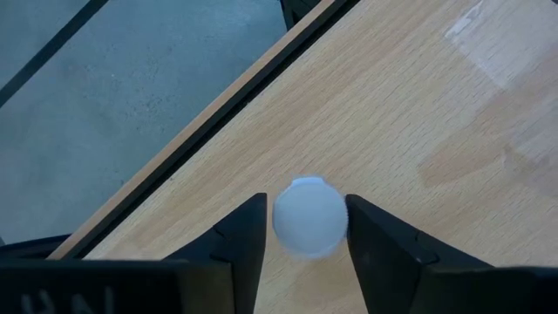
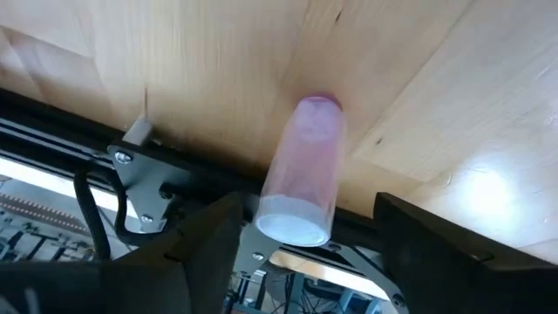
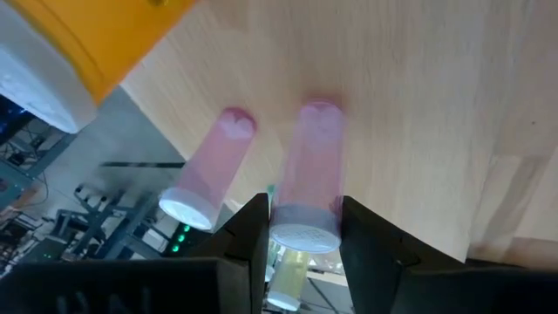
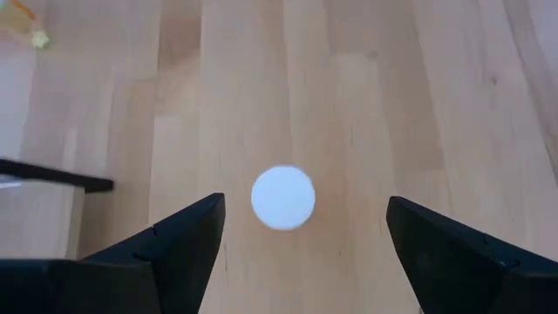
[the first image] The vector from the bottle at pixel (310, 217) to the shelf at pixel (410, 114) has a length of 3.8 in.
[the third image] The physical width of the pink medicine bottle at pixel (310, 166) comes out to 0.8 in.
